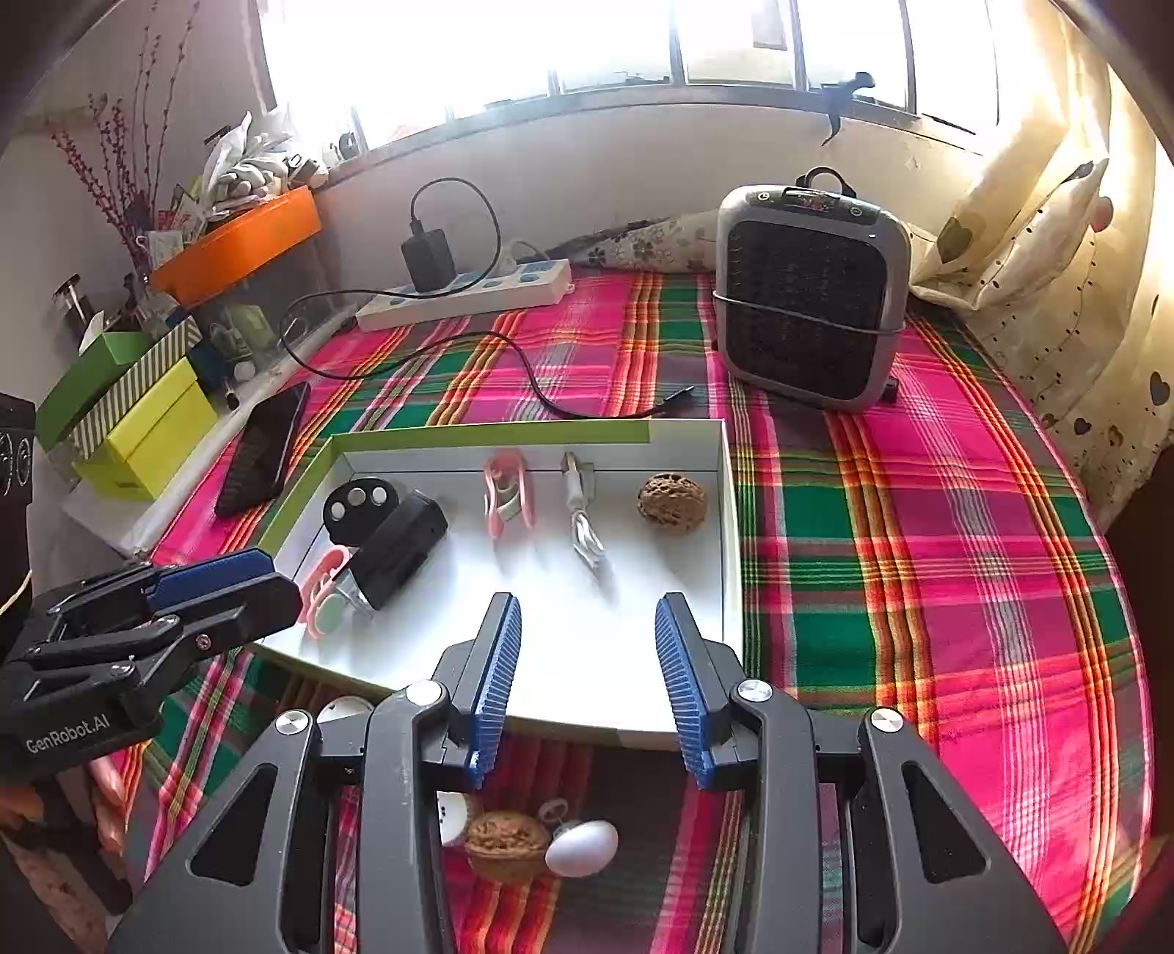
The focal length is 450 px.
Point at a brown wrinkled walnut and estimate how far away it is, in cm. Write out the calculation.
Pixel: (670, 501)
Edge pixels: (643, 486), (704, 517)
Apparent span = sqrt((704 - 643)^2 + (517 - 486)^2) = 68 px
Physical span ≈ 3.1 cm
Distance from the camera = focal length * physical span / apparent span = 450 * 3.1 / 68 = 20.5 cm
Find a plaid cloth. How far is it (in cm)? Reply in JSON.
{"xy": [927, 564], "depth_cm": 17.2}
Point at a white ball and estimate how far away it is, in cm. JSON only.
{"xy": [580, 849], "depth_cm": 10.8}
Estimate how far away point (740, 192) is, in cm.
20.5
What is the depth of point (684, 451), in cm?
22.3
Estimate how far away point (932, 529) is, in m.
0.18
